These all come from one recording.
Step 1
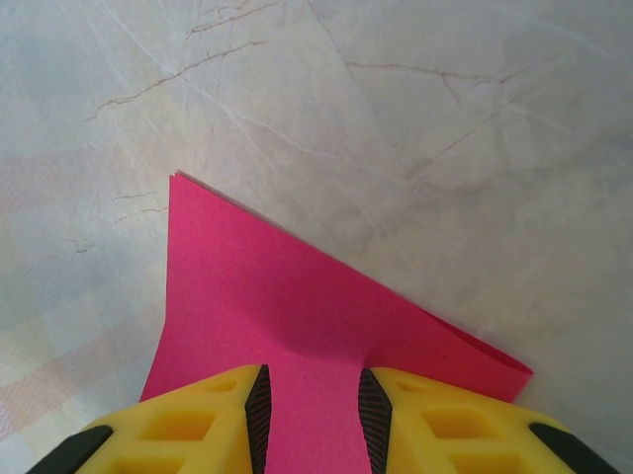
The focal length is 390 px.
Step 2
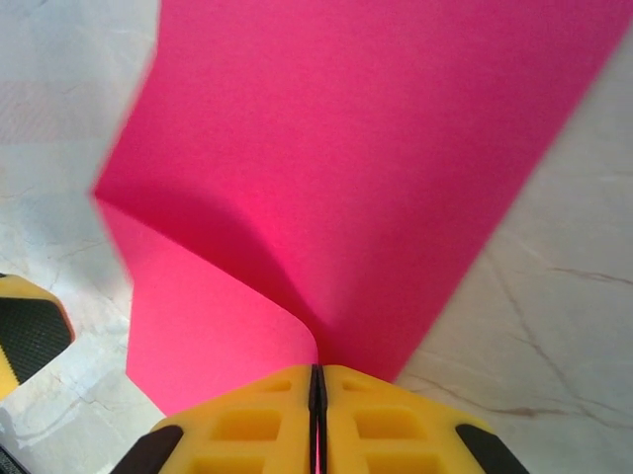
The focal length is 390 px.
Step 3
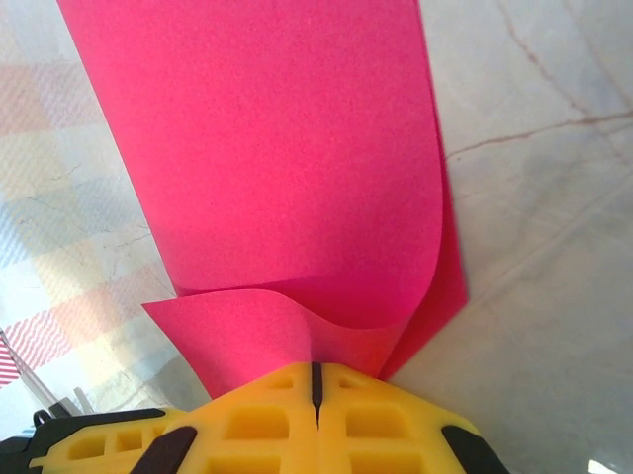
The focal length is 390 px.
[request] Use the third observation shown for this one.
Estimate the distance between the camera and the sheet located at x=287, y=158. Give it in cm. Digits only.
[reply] 7.2
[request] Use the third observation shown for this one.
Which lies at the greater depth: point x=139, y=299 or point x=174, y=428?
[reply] point x=139, y=299
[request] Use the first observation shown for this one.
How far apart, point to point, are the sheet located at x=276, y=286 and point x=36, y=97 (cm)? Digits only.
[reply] 10.7
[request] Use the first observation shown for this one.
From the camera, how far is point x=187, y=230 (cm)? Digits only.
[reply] 10.9
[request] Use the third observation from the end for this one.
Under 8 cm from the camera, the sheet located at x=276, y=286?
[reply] Nope
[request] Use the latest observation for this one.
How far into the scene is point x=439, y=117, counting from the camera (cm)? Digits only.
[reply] 5.5
